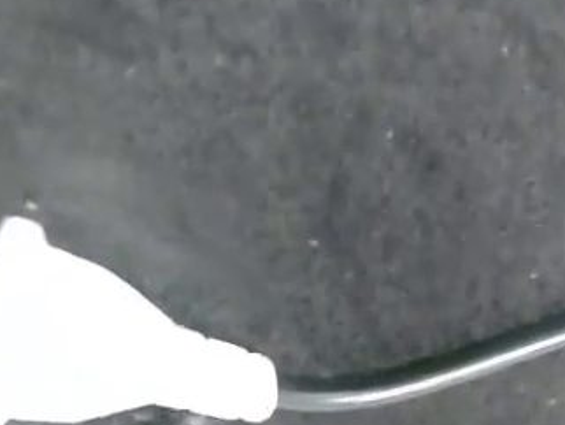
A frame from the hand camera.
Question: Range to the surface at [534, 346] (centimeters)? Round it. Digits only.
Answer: 13

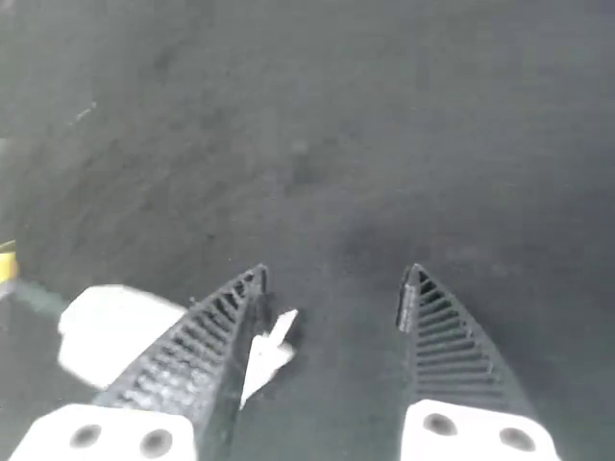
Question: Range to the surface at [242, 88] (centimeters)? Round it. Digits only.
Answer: 16

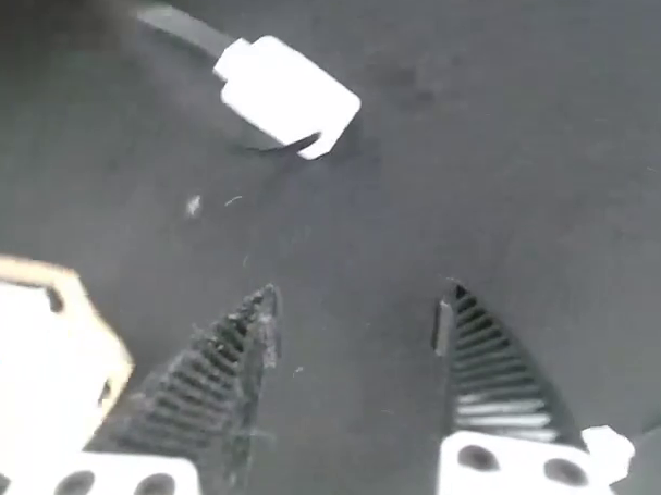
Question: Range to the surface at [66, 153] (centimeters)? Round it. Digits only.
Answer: 21

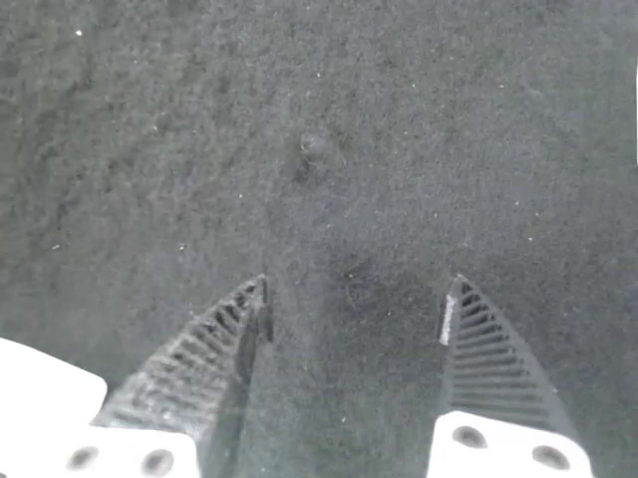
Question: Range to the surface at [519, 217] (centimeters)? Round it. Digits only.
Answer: 14

